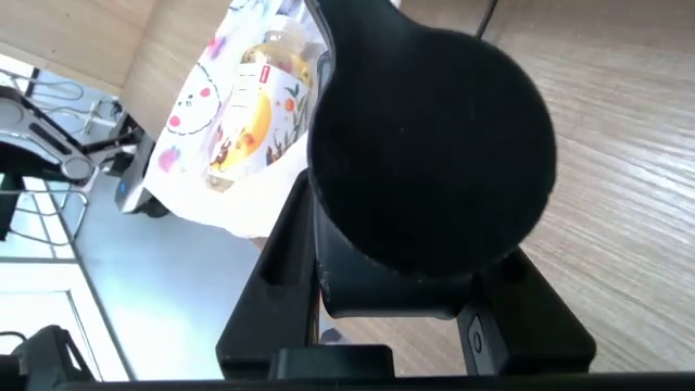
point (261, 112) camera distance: 0.316 meters.
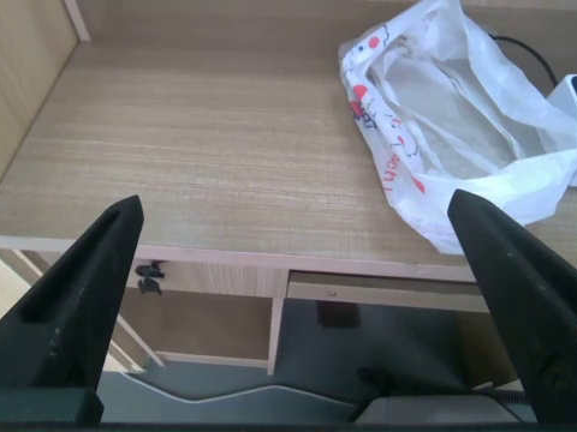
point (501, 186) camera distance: 0.344 meters.
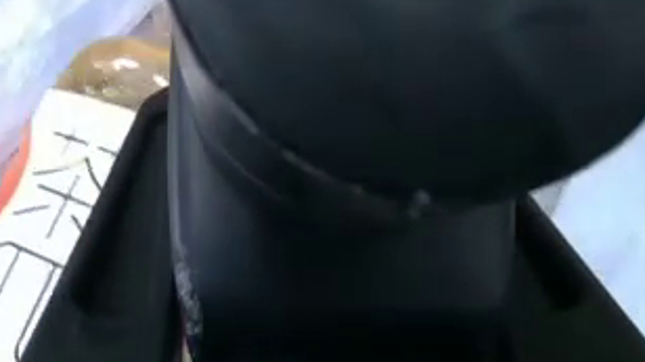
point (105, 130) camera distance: 0.165 meters.
